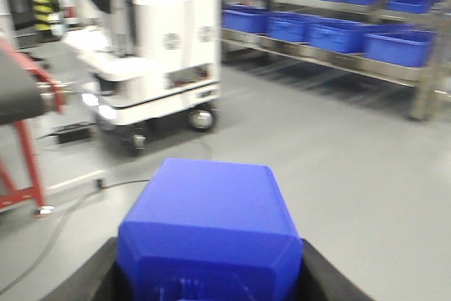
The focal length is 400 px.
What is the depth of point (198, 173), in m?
0.142
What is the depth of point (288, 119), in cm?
276.0
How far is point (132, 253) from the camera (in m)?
0.095
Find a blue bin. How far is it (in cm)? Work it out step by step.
Location: (207, 240)
Edges: (119, 266), (299, 268)
Size in pixels = √((299 − 119)² + (268 − 266)²) = 180 px
Actual size ≈ 4.5 cm
Depth = focal length × actual size / size in pixels = 400 × 4.5 / 180 = 10.0 cm
